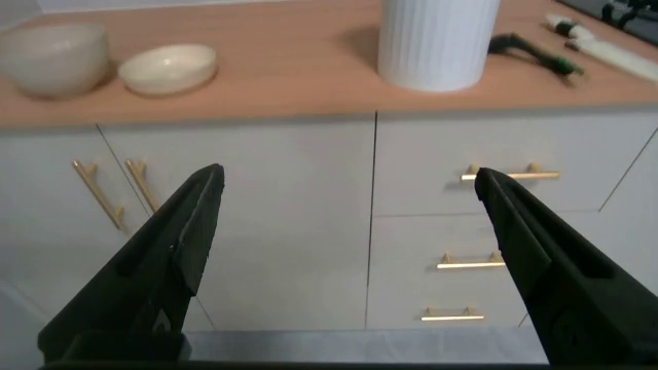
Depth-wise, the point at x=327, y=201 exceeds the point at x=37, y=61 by 13.5 cm.
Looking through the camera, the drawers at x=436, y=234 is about 54.3 cm away.
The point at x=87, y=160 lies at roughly 44.8 cm from the camera.
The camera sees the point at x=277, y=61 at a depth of 47.3 cm.
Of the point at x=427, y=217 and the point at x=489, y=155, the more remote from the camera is the point at x=427, y=217.
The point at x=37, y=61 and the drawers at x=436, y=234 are 56.3 cm apart.
